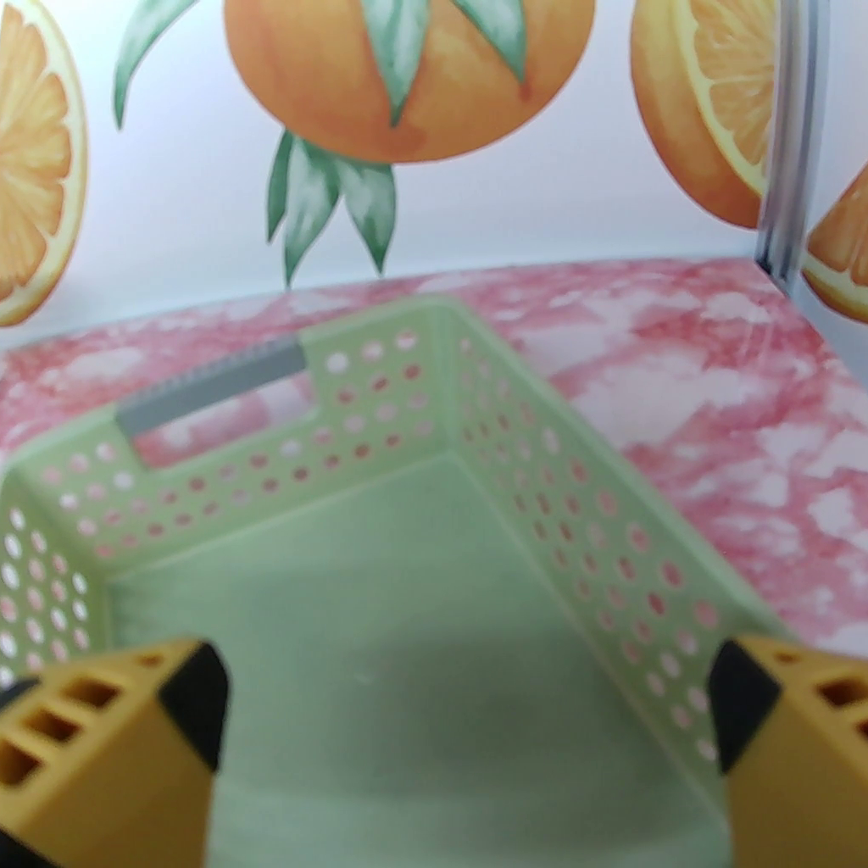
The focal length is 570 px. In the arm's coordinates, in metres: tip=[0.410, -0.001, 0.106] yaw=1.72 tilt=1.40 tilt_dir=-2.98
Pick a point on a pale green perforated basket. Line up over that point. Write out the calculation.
Pale green perforated basket: pixel (570, 525)
Where the gripper would land: (495, 801)
Offset right in the image ~ 0.027 m
Offset up in the image ~ 0.080 m
Image right, in the arm's axes = (cos(yaw), sin(yaw)) = (cos(1.72), sin(1.72)) = (-0.149, 0.989)
Image up, in the arm's axes = (-sin(yaw), cos(yaw)) = (-0.989, -0.149)
Move = offset right * image right + offset up * image up = 0.027 * (-0.149, 0.989) + 0.080 * (-0.989, -0.149) = (-0.083, 0.015) m
New position = tip + move = (0.410, -0.001) + (-0.083, 0.015) = (0.327, 0.014) m
Distance to move = sqrt((-0.083)**2 + 0.015**2) = 0.084 m
Lined up to begin with (within 0.02 m)? 0.084 >= 0.02, so no
